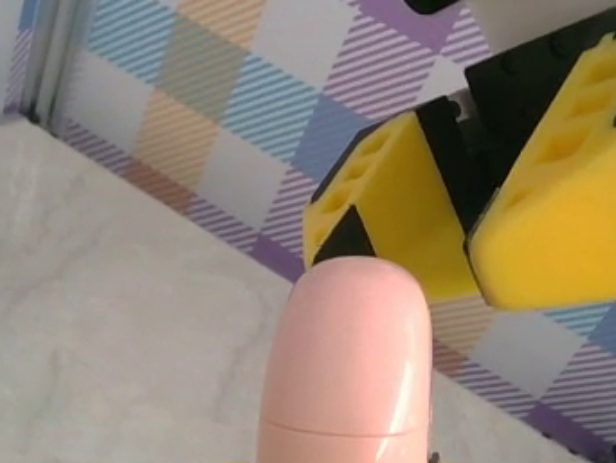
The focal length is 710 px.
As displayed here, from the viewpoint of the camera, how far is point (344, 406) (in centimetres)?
7.6

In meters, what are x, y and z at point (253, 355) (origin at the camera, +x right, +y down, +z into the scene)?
(-0.046, 0.105, 0.598)

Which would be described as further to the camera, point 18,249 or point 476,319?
point 476,319

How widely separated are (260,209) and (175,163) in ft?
0.369

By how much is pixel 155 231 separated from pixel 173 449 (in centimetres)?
26.1

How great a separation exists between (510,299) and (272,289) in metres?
0.568

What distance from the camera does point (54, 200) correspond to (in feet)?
2.204

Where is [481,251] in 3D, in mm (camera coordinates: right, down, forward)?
(32, 4, 128)

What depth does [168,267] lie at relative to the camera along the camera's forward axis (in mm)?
654

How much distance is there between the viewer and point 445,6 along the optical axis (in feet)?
0.645

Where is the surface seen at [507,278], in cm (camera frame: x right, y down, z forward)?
(3.6, 0.9, 12.8)

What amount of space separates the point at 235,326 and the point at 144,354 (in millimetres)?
94

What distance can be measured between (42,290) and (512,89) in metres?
0.462

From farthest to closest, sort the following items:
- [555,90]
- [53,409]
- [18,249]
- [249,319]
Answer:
1. [249,319]
2. [18,249]
3. [53,409]
4. [555,90]

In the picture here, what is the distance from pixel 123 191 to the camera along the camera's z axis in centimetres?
72.9

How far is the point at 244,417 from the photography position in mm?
536

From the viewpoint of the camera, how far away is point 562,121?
0.139 meters

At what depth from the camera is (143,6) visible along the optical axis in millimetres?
756

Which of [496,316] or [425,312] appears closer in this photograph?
[425,312]

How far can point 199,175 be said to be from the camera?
80.3 centimetres

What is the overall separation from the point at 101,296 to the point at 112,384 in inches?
3.78

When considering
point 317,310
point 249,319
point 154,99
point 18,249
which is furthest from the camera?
point 154,99

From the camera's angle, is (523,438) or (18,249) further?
(523,438)
